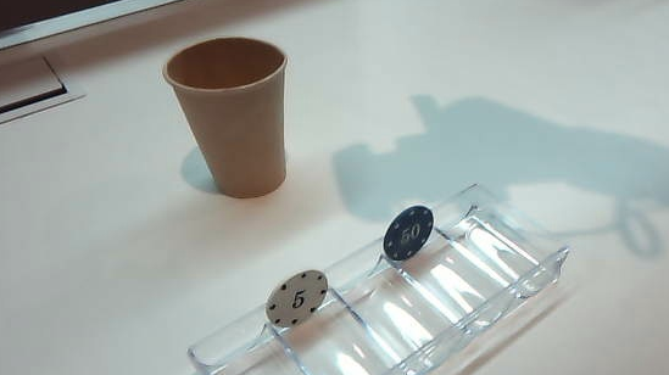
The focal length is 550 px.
wondering how long the tan paper cup is
(in mm) A rough figure will do. 108 millimetres.
From where the camera stands, is the tan paper cup or the slot plate closer? the tan paper cup
In the real world, how wide is the tan paper cup (mm)? A rough figure will do. Around 61 millimetres, I'd say.
